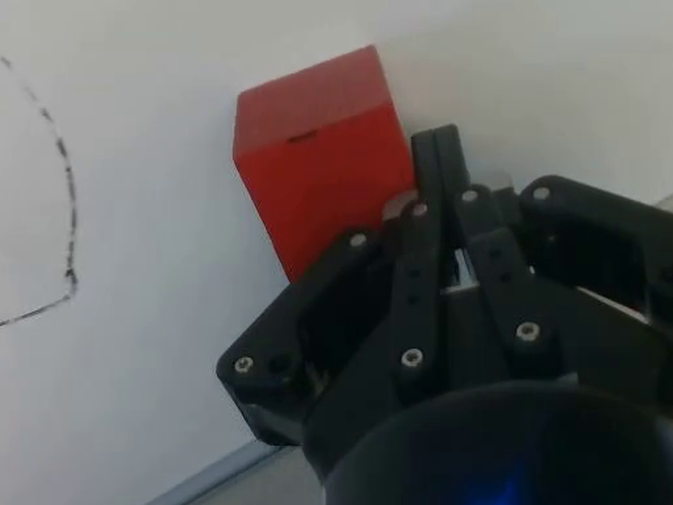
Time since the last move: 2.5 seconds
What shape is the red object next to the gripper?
It is a box shape with flat faces and straight edges.

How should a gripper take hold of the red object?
By two opposite flat sides.

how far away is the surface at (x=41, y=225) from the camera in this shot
29.2 cm

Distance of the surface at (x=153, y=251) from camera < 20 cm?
no

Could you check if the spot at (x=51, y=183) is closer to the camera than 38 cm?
yes

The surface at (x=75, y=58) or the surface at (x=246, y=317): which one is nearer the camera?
the surface at (x=75, y=58)

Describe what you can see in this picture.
A black gripper is next to a red block on a white surface with a dark line drawn on it.

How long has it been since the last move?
2.5 seconds

